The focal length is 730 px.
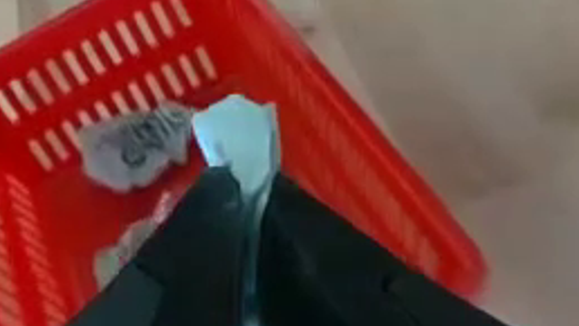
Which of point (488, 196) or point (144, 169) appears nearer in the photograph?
point (488, 196)

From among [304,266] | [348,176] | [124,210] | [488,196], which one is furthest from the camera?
[124,210]

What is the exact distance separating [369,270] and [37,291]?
0.545 feet

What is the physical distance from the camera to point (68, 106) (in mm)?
254

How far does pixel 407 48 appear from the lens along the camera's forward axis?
268 mm

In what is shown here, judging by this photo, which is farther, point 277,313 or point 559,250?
point 559,250

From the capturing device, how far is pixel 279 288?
0.09 m

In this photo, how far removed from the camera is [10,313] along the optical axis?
0.636 feet

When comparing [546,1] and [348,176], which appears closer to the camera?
[348,176]

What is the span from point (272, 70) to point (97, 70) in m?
0.07

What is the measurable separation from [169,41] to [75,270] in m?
0.09

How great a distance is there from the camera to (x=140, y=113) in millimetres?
262

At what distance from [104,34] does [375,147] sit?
0.12 meters

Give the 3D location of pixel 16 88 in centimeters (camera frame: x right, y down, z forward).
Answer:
(-9.6, -2.5, 24.4)

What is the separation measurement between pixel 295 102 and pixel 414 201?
62 mm

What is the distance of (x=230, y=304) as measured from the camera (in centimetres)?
6.9

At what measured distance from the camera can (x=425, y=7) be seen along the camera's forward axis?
27.7 cm

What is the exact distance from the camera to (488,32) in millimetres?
264

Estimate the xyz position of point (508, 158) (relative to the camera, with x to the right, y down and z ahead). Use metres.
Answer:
(0.065, -0.002, 0.235)

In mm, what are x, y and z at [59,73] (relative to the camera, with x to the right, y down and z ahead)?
(-81, -31, 247)

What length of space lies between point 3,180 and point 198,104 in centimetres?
7.7

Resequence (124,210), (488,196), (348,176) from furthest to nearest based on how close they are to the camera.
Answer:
(124,210), (488,196), (348,176)

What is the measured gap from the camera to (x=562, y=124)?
238mm
